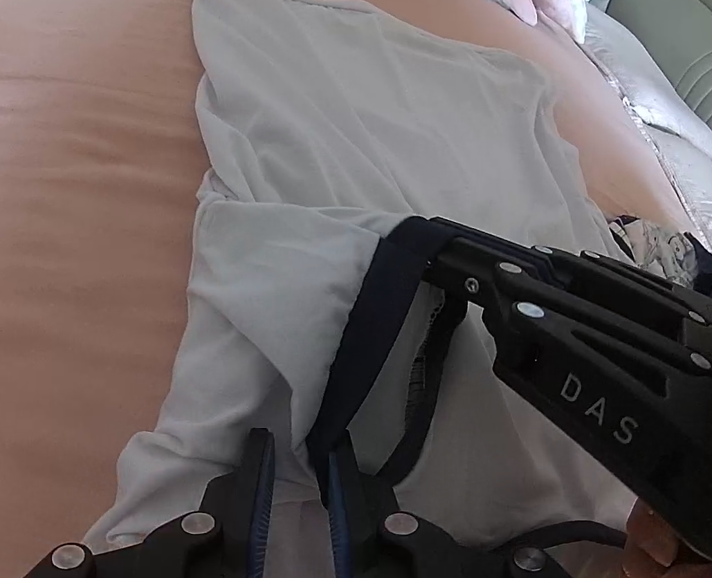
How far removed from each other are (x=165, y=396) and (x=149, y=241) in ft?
0.206

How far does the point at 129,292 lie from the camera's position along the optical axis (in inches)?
5.51

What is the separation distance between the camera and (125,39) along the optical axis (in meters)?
0.206

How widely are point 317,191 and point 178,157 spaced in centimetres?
6.9

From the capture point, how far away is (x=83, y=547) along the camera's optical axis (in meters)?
0.056

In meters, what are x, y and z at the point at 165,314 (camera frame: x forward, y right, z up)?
(0.142, -0.068, -0.009)

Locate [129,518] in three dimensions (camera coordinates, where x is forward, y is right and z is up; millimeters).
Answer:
(92, -61, -63)

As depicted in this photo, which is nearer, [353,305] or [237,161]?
[353,305]

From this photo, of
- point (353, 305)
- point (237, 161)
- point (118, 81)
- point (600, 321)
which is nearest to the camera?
point (600, 321)

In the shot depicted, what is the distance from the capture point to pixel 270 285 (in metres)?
0.126

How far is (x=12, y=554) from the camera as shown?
0.263 feet

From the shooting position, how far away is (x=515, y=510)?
0.454ft

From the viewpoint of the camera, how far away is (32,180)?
0.142 meters

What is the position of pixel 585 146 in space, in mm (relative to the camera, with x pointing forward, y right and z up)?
(397, 252, 158)

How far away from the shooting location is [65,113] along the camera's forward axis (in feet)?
0.539

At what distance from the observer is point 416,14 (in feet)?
1.265

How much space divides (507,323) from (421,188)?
14.2cm

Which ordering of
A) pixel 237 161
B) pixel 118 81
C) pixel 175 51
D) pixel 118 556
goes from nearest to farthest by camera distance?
1. pixel 118 556
2. pixel 237 161
3. pixel 118 81
4. pixel 175 51

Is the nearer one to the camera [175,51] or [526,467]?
[526,467]

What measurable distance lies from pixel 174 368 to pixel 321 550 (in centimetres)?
7.2

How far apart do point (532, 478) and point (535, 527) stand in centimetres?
2.3

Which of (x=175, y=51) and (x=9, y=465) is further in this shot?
(x=175, y=51)
